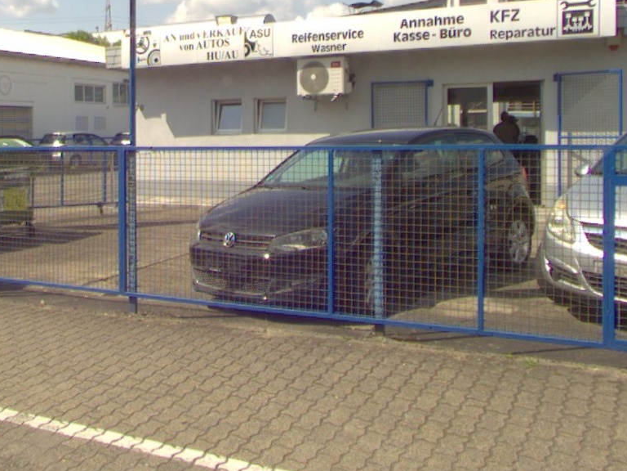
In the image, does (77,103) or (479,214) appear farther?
(77,103)

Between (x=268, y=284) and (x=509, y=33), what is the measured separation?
861 centimetres

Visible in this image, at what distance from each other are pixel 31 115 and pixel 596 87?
23.7 m

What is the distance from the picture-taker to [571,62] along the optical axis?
45.4 ft

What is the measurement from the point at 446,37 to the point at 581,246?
8331 mm

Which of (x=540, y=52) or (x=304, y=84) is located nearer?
(x=540, y=52)

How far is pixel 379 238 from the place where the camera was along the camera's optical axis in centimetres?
660

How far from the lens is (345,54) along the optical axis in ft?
47.3

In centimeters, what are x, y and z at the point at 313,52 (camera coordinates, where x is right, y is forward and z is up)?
(0, 1457, 318)

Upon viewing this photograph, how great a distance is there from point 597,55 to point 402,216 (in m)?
9.52

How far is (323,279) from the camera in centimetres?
631

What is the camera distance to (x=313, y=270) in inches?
223

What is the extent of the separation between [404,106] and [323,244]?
31.4ft

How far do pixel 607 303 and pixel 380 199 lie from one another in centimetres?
177

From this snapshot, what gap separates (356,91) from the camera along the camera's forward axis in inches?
595

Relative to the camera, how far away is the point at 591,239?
18.7ft

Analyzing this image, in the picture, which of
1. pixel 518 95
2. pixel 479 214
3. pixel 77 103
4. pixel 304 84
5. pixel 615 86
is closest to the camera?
pixel 479 214

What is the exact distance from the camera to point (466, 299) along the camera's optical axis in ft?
23.5

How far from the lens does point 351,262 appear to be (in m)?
6.50

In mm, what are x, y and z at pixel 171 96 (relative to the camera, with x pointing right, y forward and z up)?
(-2965, 16489, 2776)

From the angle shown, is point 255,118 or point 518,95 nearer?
point 255,118

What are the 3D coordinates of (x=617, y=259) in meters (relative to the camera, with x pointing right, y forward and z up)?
(1.68, 5.00, -0.11)

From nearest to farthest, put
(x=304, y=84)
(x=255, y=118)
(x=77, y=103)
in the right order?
(x=304, y=84), (x=255, y=118), (x=77, y=103)
